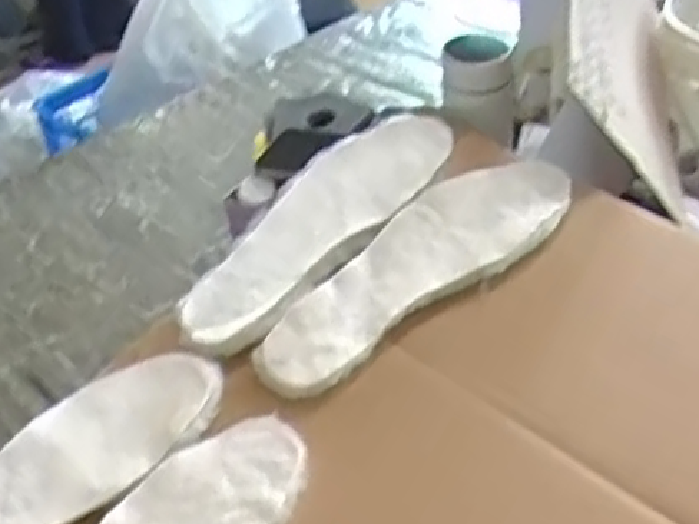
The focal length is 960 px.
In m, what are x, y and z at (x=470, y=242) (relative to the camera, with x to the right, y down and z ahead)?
(0.092, -0.015, 0.733)

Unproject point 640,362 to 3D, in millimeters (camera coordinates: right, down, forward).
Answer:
(201, 69, 663)

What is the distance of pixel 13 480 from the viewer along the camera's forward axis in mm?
650

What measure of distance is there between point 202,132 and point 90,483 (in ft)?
2.105

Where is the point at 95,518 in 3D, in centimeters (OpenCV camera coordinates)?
(-16.5, 16.7, 62.6)

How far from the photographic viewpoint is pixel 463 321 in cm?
69.4

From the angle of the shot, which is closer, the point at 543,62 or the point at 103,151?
the point at 543,62

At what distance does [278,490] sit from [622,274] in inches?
11.48

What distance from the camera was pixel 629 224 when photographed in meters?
0.734

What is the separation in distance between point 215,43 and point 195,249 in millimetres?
819

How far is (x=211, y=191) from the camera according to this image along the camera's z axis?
1.111m

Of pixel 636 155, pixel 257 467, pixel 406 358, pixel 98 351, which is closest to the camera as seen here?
pixel 257 467

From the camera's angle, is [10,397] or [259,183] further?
[259,183]

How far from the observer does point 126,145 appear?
117.1cm

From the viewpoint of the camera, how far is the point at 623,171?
2.650 feet

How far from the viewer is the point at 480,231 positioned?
73.6 cm

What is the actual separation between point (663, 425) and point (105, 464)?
0.367 metres

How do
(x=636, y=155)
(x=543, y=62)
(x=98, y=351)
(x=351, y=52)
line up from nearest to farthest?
(x=636, y=155), (x=98, y=351), (x=543, y=62), (x=351, y=52)

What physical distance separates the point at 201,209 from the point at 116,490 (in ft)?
1.623

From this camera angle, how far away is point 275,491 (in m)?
0.604

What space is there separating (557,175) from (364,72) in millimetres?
603

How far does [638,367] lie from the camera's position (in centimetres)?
66.2

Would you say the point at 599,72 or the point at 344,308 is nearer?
the point at 344,308
